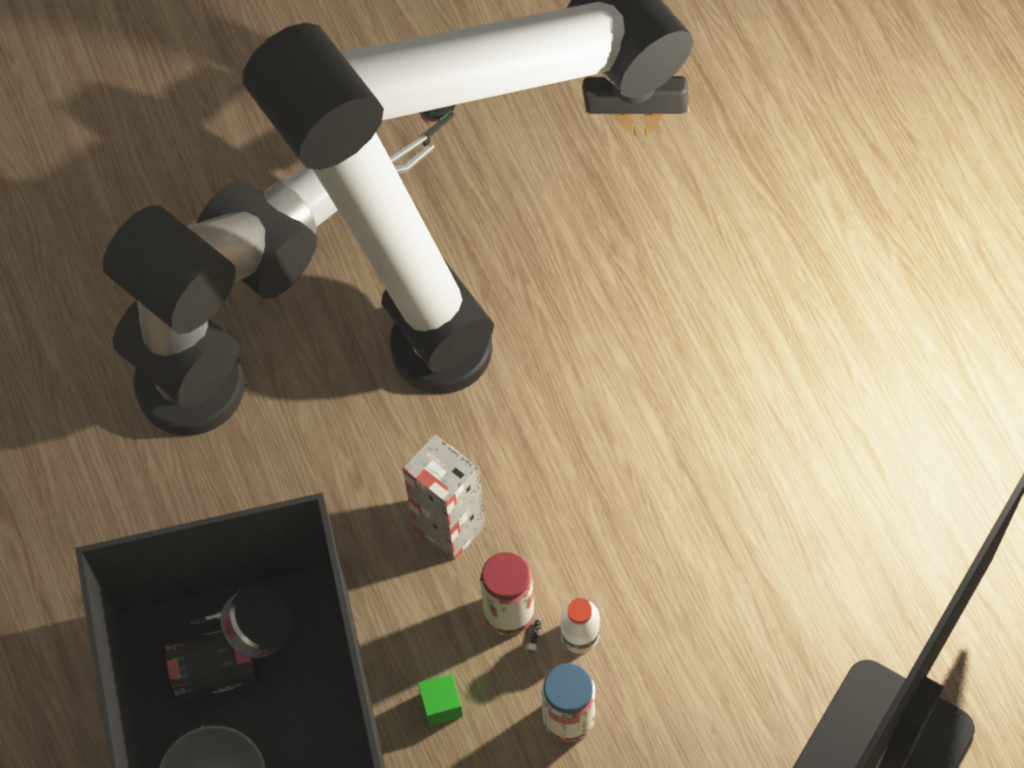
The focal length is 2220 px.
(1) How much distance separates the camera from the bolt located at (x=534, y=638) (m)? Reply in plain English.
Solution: That's 2.79 meters.
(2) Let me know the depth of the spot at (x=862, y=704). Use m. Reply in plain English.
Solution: The depth is 2.74 meters.
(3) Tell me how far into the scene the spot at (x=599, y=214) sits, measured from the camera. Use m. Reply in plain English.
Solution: 3.06 meters, roughly.
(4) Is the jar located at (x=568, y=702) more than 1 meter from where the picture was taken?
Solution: yes
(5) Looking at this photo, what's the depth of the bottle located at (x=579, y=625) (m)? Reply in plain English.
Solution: It's 2.72 meters away.
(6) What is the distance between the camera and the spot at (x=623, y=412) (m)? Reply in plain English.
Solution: 2.93 meters, roughly.
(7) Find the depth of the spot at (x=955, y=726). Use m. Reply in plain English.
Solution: Approximately 2.73 meters.
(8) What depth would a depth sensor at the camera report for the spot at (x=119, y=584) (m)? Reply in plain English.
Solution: About 2.75 meters.
